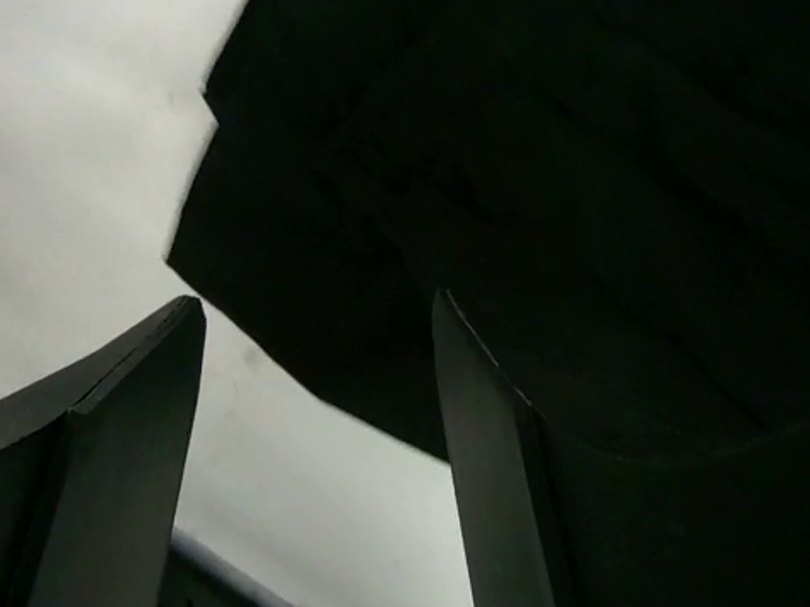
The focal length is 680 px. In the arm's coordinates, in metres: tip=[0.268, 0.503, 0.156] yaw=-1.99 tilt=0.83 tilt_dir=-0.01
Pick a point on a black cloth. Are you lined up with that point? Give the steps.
Black cloth: at (549, 69)
Going straight down, the gripper lands at: (444, 236)
Gap right in the image: about 0.036 m
Gap up in the image: about 0.058 m
Image right, in the arm's axes = (cos(yaw), sin(yaw)) = (cos(-1.99), sin(-1.99)) = (-0.407, -0.913)
Image up, in the arm's axes = (-sin(yaw), cos(yaw)) = (0.913, -0.407)
Move = gap right * image right + gap up * image up = 0.036 * (-0.407, -0.913) + 0.058 * (0.913, -0.407) = (0.038, -0.056) m
Goal = tip + move = (0.268, 0.503) + (0.038, -0.056) = (0.306, 0.447) m
Distance to move = sqrt(0.038^2 + (-0.056)^2) = 0.068 m
Lined up (within 0.02 m)? 0.068 >= 0.02, so no
